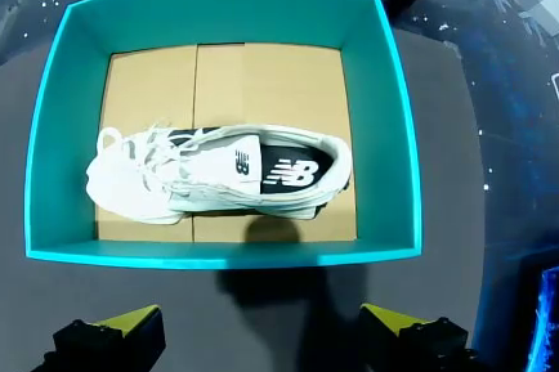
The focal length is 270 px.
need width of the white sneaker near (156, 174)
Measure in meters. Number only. 0.075
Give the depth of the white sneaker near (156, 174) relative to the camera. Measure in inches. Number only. 9.4
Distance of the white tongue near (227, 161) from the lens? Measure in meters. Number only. 0.240
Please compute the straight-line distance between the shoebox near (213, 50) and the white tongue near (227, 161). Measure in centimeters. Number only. 21.5
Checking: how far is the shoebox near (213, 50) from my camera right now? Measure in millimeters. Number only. 339
